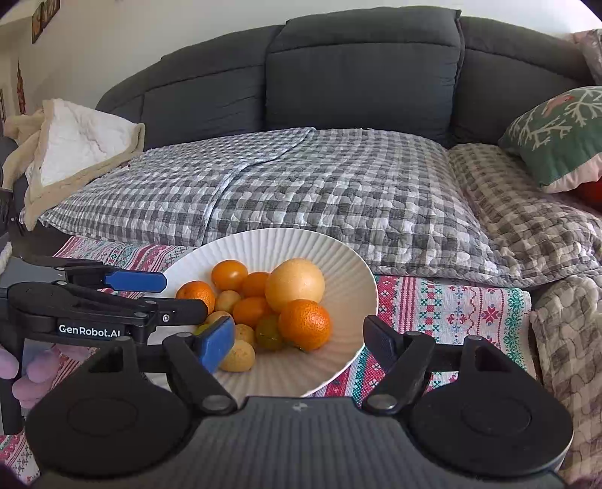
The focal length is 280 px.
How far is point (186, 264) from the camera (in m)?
0.282
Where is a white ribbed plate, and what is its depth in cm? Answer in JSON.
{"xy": [289, 372], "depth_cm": 18.0}
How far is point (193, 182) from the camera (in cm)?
41.3
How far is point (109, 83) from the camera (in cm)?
109.7
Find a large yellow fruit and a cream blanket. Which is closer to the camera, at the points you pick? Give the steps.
Large yellow fruit: pixel (295, 279), depth ≈ 21.4 cm
Cream blanket: pixel (70, 143), depth ≈ 85.9 cm
Depths: 21.4 < 85.9
Closer: large yellow fruit
